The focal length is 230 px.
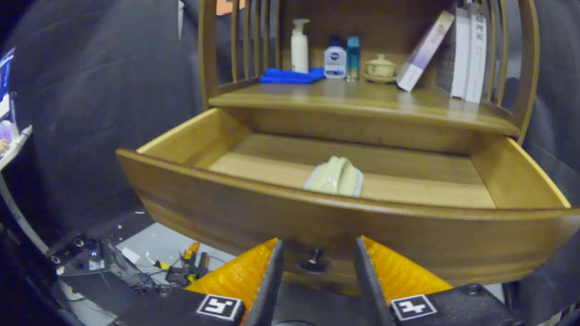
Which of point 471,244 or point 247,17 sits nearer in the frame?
point 471,244

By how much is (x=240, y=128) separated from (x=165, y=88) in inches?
34.85

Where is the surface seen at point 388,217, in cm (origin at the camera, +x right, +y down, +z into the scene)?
(6.0, 4.0, 13.1)

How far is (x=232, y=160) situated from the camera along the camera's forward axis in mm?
427

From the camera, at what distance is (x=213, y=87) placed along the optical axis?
0.402 meters

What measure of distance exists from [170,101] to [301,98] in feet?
3.345

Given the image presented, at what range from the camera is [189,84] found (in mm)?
1154

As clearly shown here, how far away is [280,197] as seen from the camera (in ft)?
0.508

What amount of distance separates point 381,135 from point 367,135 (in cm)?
3.0

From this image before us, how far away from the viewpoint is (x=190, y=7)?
2.922ft

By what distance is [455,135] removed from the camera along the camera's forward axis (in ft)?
1.191

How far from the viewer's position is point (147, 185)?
0.240 meters

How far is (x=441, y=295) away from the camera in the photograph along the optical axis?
0.062 m

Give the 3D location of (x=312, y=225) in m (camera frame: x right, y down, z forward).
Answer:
(0.016, 0.052, 0.161)

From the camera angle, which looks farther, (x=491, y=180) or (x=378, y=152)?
(x=378, y=152)

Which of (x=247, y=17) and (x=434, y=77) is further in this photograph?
(x=434, y=77)

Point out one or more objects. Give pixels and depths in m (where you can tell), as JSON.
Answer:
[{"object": "blue cloth", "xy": [290, 76], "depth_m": 0.544}, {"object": "white pump bottle", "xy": [299, 46], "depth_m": 0.534}, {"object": "small dark knob", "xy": [312, 261]}, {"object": "small white-and-blue bottle", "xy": [334, 59], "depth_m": 0.555}, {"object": "lidded cup", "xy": [380, 68], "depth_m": 0.490}, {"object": "wooden drawer", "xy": [349, 225], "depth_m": 0.148}]

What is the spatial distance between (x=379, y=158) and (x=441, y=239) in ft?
0.951
